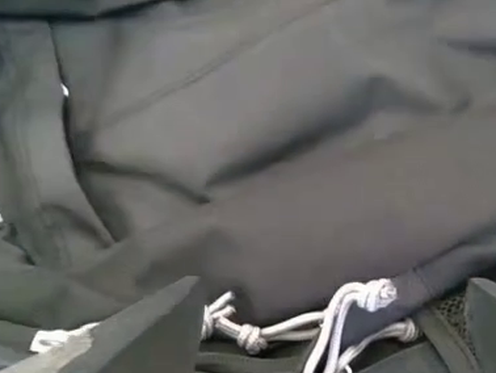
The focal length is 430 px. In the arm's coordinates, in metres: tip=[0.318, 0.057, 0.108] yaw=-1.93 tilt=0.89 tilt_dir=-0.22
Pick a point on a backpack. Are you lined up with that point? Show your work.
Backpack: pixel (214, 177)
Where the gripper would land, going straight down: (352, 344)
Offset right in the image ≈ -0.061 m
Offset up in the image ≈ 0.082 m
Image right, in the arm's axes = (cos(yaw), sin(yaw)) = (cos(-1.93), sin(-1.93)) = (-0.352, -0.936)
Image up, in the arm's axes = (-sin(yaw), cos(yaw)) = (0.936, -0.352)
Move = offset right * image right + offset up * image up = -0.061 * (-0.352, -0.936) + 0.082 * (0.936, -0.352) = (0.098, 0.028) m
Goal = tip + move = (0.318, 0.057) + (0.098, 0.028) = (0.416, 0.085) m
Length of the move = sqrt(0.098^2 + 0.028^2) = 0.102 m
Lined up (within 0.02 m)? 0.102 >= 0.02, so no
